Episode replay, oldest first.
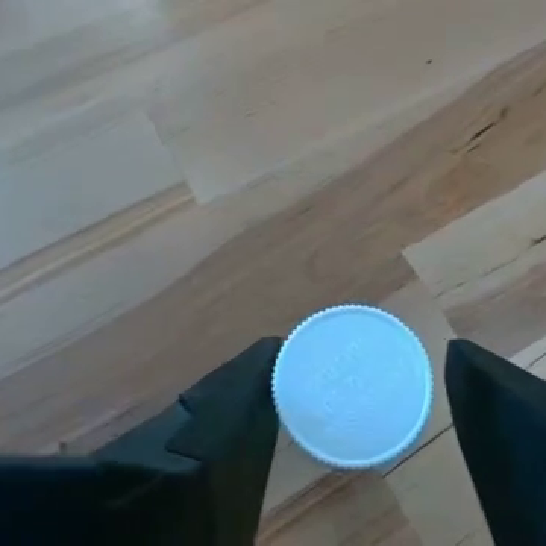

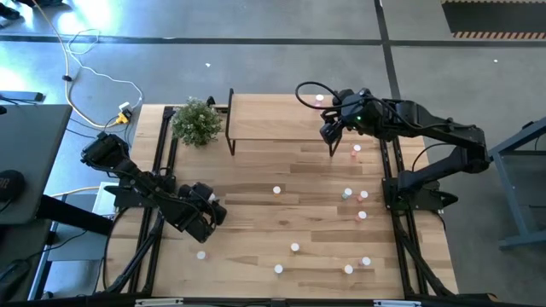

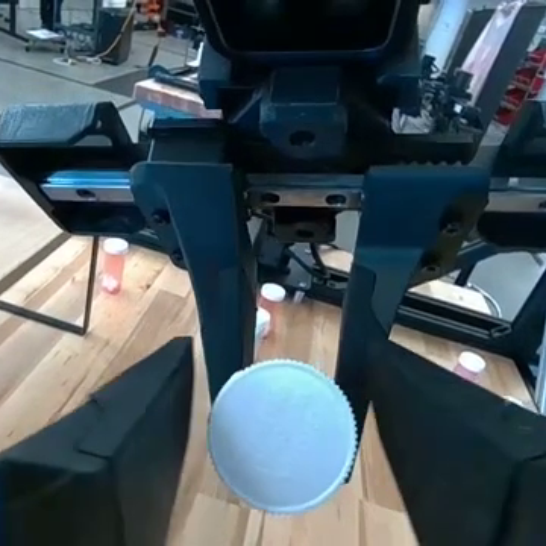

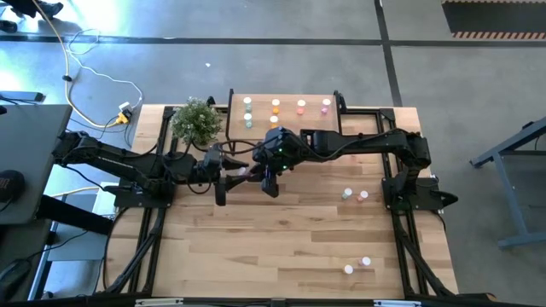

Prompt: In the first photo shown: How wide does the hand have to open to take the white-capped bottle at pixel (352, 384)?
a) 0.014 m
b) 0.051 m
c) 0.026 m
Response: c) 0.026 m

